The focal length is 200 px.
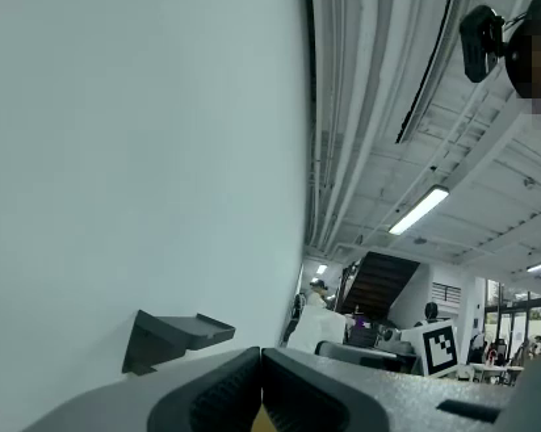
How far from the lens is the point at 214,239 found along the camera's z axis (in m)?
0.406

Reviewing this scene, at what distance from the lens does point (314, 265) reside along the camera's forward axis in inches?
180.01

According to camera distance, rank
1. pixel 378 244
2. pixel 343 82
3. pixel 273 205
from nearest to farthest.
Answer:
pixel 273 205 → pixel 343 82 → pixel 378 244

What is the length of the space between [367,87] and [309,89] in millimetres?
415

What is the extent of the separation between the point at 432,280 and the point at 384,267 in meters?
1.082

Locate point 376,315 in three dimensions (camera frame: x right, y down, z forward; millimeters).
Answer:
(2721, 2402, 4283)

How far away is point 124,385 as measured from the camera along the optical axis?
47mm

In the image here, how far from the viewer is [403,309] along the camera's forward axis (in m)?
3.825

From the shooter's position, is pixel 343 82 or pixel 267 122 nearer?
pixel 267 122

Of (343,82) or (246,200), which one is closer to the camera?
(246,200)

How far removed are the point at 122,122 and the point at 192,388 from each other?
0.788 feet

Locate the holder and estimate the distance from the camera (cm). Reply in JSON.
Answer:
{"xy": [171, 331], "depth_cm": 19.6}

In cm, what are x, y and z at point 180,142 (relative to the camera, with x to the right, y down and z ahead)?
(-12.6, -10.9, 26.8)

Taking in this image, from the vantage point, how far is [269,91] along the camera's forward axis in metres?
0.605

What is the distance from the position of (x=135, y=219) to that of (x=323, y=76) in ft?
4.976

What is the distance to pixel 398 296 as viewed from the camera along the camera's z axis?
4206 mm

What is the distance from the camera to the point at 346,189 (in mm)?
2340

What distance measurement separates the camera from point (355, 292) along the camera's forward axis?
14.271 ft
